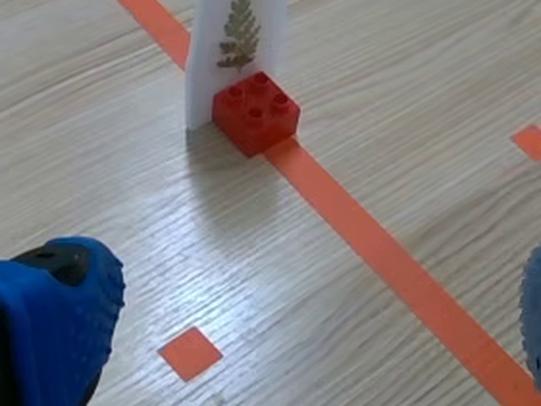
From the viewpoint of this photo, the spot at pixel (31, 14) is 0.44 m away.
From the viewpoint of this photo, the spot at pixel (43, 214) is 0.36 m away.
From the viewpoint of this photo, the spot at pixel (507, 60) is 0.43 m away.
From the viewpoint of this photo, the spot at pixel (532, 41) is 0.44 m away.
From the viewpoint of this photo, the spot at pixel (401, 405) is 0.31 m away.
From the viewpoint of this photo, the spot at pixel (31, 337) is 0.10 m away.
